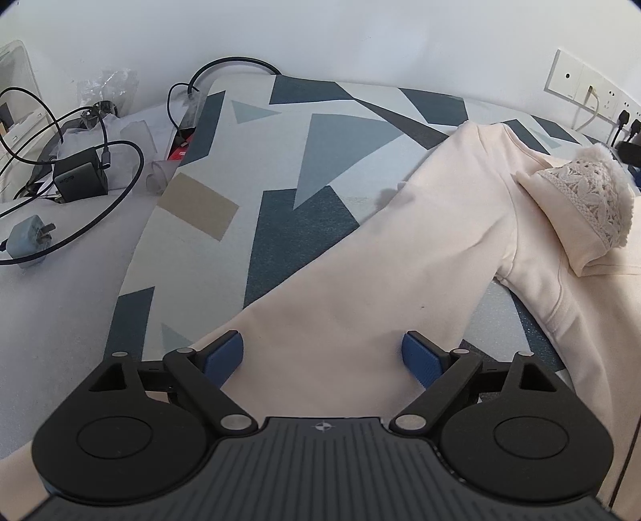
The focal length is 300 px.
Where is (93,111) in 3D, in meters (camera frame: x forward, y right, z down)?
(0.295, -0.333, -0.219)

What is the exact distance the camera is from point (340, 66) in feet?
1.188

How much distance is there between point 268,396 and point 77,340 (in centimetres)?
12.4

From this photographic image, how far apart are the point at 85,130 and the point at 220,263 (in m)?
0.349

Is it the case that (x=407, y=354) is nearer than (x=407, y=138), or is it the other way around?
(x=407, y=354)

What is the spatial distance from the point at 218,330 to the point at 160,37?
41.6cm

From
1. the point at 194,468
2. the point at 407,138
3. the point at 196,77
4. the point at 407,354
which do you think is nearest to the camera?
the point at 194,468

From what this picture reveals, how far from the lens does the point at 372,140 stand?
284mm

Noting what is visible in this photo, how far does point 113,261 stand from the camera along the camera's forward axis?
0.171 meters

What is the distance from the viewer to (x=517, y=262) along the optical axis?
18.6 cm

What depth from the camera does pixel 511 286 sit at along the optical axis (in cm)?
18.3

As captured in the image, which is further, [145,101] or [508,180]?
[145,101]

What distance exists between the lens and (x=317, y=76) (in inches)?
14.63

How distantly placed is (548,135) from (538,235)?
1.025ft

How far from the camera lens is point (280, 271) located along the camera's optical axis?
195 millimetres

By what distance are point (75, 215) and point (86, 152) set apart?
0.290 ft

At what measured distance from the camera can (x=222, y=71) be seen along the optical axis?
1.130 ft

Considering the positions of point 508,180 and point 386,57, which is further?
point 386,57

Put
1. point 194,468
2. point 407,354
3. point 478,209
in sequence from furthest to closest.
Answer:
point 478,209
point 407,354
point 194,468

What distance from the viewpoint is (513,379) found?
0.070m

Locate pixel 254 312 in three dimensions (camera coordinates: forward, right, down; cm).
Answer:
(15.9, -3.7, 2.8)

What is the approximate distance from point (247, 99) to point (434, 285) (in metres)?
0.315

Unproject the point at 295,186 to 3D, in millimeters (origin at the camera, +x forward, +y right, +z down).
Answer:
(243, -22, -63)
